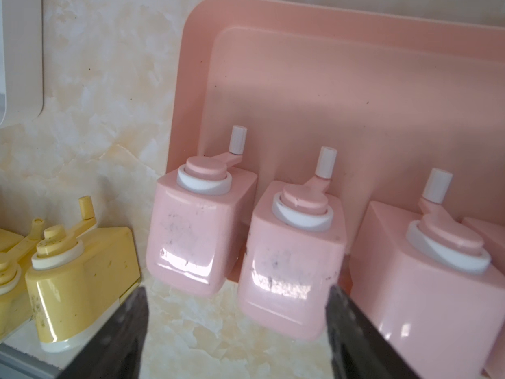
Q: how to center the jaws on the pink tray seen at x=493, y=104? left or right, up or down, how much
Use millimeters.
A: Shift it 166 mm right and 34 mm up.
Q: How far forward until the jaws are level with the end pink sharpener seen at x=203, y=200 (millimeters)?
A: It's 67 mm.
Q: Relative to where the hand is now, is the end pink sharpener seen at x=203, y=200 left or right?
A: left
Q: In gripper-forward terms, how far away is the pink tray from the tips (millimeters)?
A: Close to 110 mm.
